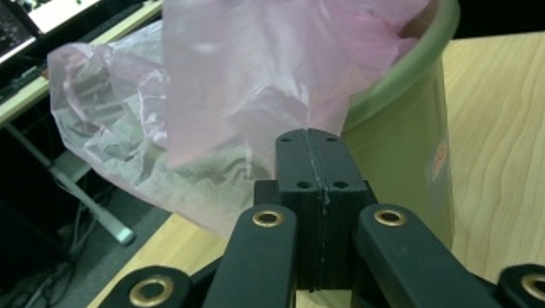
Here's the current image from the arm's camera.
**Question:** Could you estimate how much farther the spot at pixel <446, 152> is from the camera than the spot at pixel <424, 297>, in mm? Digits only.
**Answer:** 183

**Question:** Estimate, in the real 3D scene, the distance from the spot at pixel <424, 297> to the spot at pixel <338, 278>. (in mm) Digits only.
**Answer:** 37

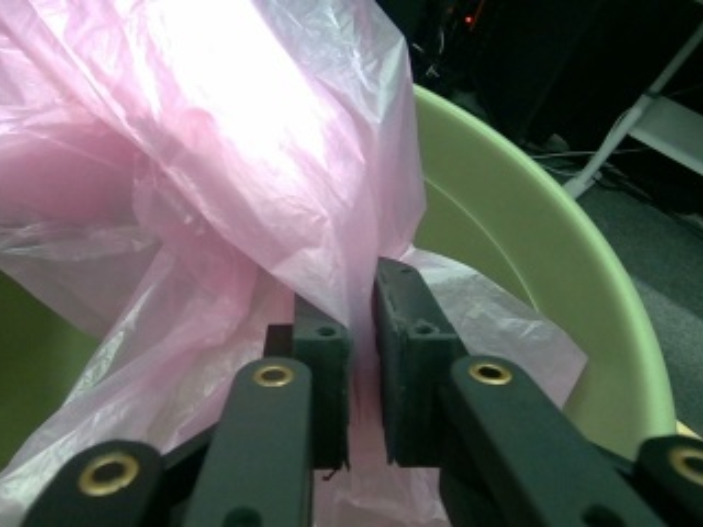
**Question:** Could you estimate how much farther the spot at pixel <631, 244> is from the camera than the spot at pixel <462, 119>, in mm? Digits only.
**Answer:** 1488

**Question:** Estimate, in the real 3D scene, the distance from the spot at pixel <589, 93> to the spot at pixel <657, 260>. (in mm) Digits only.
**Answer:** 596

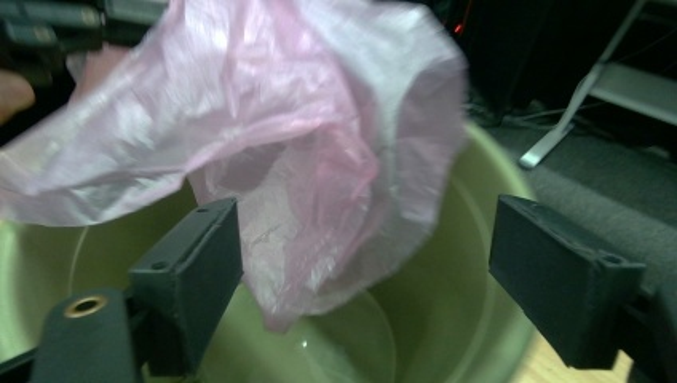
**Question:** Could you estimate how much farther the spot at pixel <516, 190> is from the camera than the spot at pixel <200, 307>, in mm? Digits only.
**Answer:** 91

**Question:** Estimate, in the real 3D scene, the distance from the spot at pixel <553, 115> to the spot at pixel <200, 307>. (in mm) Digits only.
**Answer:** 2082

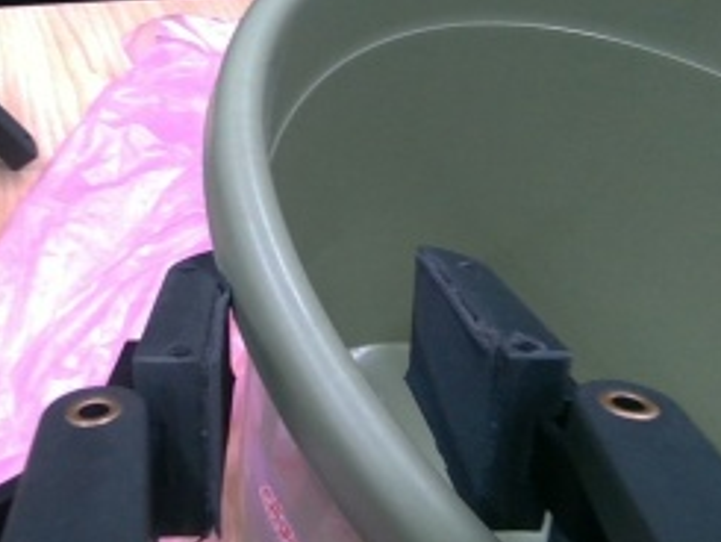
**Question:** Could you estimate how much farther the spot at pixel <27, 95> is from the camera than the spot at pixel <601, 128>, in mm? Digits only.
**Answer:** 152

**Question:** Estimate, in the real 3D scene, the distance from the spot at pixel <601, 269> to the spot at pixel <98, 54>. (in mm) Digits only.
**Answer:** 351

